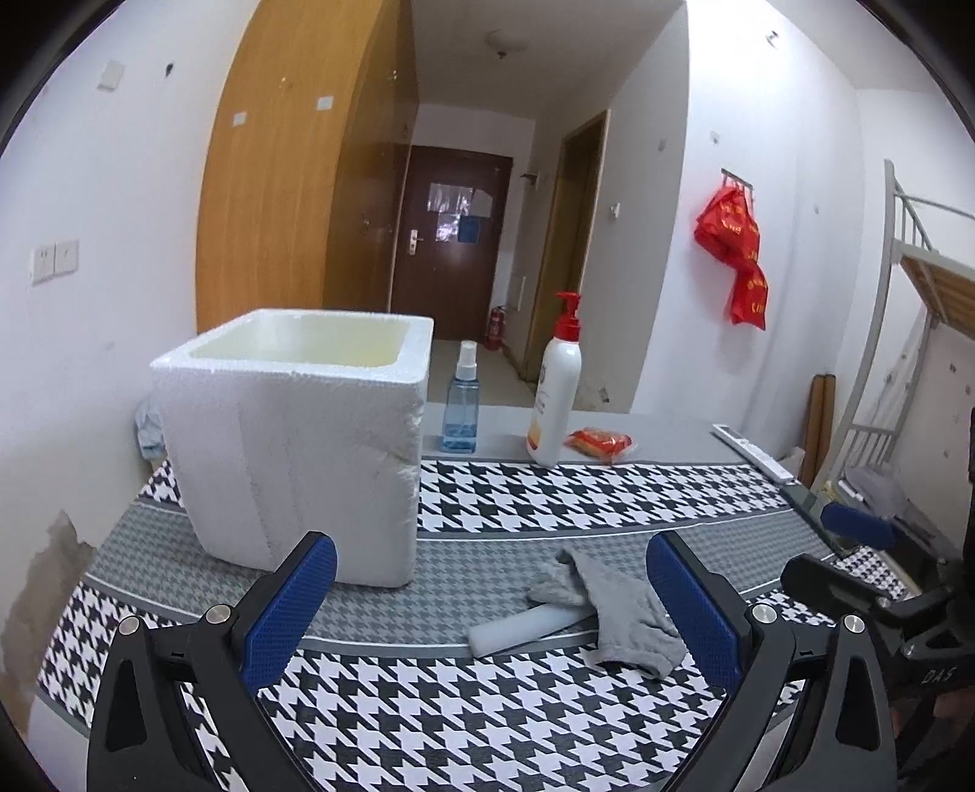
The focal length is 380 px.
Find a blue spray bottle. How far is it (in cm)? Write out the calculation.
Position in the image: (462, 409)
Endpoints: (457, 454), (466, 340)
Apparent span = √((466 - 457)² + (454 - 340)²) = 114 px
True span ≈ 13.4 cm
Depth = focal length · true span / apparent span = 380 · 13.4 / 114 = 44.7 cm
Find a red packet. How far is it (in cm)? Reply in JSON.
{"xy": [601, 442], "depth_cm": 47.2}
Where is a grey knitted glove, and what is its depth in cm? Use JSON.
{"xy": [622, 610], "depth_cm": 23.8}
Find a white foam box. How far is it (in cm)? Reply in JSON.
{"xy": [293, 439], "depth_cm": 18.6}
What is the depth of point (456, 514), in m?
0.34
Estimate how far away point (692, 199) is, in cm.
113.2
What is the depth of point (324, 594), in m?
0.10
